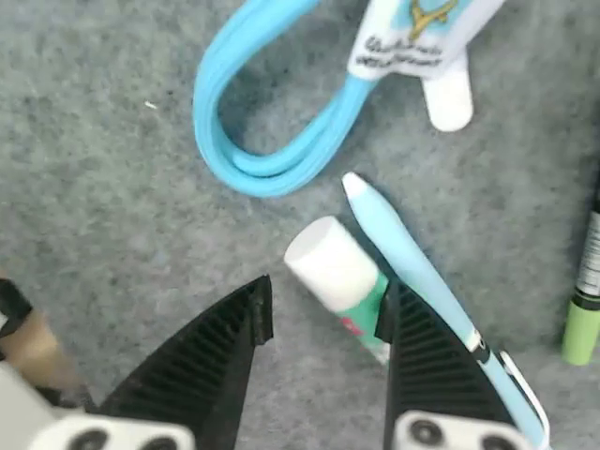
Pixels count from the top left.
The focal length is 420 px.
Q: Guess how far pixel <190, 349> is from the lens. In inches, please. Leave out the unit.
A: 4
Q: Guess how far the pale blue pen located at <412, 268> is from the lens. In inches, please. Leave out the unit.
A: 5
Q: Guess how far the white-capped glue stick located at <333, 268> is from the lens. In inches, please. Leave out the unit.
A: 5
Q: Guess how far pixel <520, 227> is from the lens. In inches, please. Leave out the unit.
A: 5
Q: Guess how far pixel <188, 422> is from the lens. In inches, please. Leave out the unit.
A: 3
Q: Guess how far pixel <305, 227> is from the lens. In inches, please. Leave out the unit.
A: 5
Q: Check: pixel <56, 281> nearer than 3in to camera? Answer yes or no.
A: No.
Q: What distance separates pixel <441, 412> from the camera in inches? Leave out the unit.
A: 3
